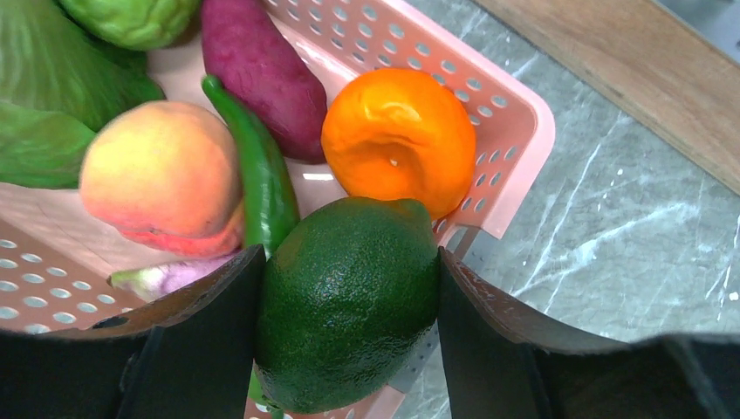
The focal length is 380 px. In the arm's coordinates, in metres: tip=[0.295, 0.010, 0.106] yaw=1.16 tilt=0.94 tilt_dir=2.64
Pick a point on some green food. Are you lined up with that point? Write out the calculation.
Green food: at (350, 298)
Spot straight below the gripper: (353, 256)
Gap right in the image ≈ -0.005 m
Gap up in the image ≈ -0.010 m
Image right, in the arm's axes = (cos(yaw), sin(yaw)) = (cos(1.16), sin(1.16)) = (0.399, 0.917)
Image up, in the arm's axes = (-sin(yaw), cos(yaw)) = (-0.917, 0.399)
Move = gap right · image right + gap up · image up = -0.005 · (0.399, 0.917) + (-0.010) · (-0.917, 0.399) = (0.007, -0.009) m
New position = tip + move = (0.295, 0.010) + (0.007, -0.009) = (0.302, 0.001) m
Distance to move = √(0.007² + (-0.009)²) = 0.011 m
Lined up (within 0.02 m)? 0.011 < 0.02, so yes
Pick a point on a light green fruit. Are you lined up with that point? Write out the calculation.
Light green fruit: at (140, 25)
Spot straight below the gripper: (353, 256)
Gap right in the image ≈ -0.102 m
Gap up in the image ≈ 0.107 m
Image right, in the arm's axes = (cos(yaw), sin(yaw)) = (cos(1.16), sin(1.16)) = (0.399, 0.917)
Image up, in the arm's axes = (-sin(yaw), cos(yaw)) = (-0.917, 0.399)
Move = gap right · image right + gap up · image up = -0.102 · (0.399, 0.917) + 0.107 · (-0.917, 0.399) = (-0.139, -0.051) m
New position = tip + move = (0.295, 0.010) + (-0.139, -0.051) = (0.156, -0.041) m
Distance to move = √((-0.139)² + (-0.051)²) = 0.148 m
Lined up (within 0.02 m)? 0.148 ≥ 0.02, so no
